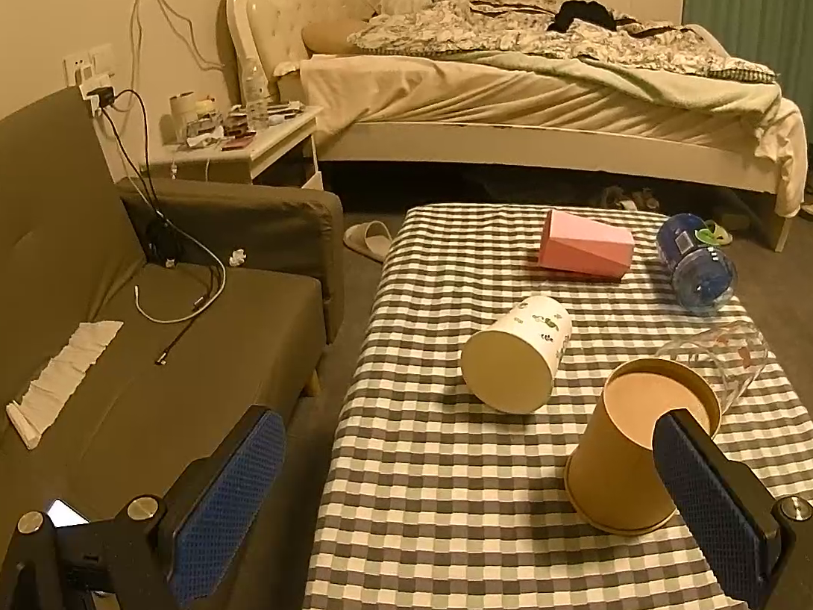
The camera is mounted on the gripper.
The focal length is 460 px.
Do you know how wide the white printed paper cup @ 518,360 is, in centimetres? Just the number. 6.5
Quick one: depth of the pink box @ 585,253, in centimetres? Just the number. 46.2
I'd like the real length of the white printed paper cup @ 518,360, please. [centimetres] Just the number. 9.3
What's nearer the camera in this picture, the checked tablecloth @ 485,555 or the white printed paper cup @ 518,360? checked tablecloth
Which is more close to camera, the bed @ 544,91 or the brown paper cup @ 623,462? brown paper cup
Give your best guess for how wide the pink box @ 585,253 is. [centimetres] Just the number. 6.0
